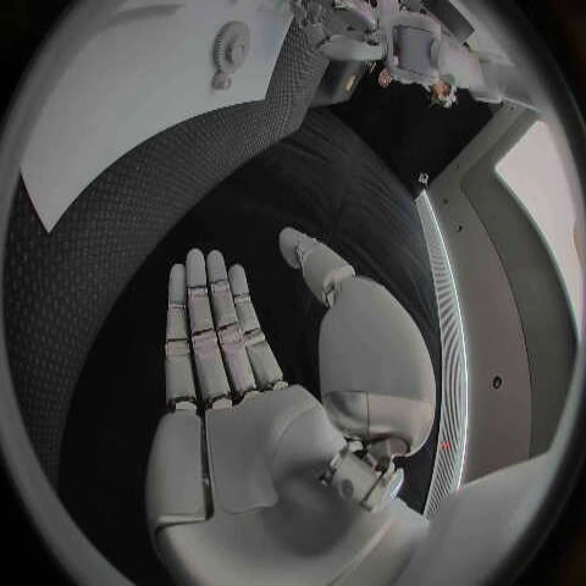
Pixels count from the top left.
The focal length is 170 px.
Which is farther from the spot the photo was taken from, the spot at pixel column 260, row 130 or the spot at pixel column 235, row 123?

the spot at pixel column 260, row 130

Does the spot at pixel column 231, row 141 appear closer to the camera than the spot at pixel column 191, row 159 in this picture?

nope

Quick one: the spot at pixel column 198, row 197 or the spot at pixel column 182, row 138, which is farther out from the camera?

the spot at pixel column 198, row 197

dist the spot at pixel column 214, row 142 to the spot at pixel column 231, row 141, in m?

0.059 m

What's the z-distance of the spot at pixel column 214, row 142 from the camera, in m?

0.220 m

